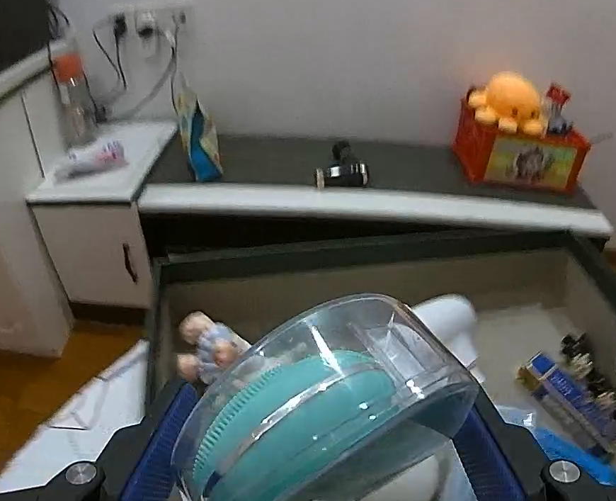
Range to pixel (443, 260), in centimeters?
It's 26.4 cm away.
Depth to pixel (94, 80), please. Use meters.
Pixel (94, 80) sits about 1.080 m away.
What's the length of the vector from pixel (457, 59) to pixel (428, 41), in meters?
They're about 0.097 m apart.
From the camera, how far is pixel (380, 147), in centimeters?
Pixel (380, 147) sits about 117.5 cm away.
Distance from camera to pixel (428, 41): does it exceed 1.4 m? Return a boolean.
false
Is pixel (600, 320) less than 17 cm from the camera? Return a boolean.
false
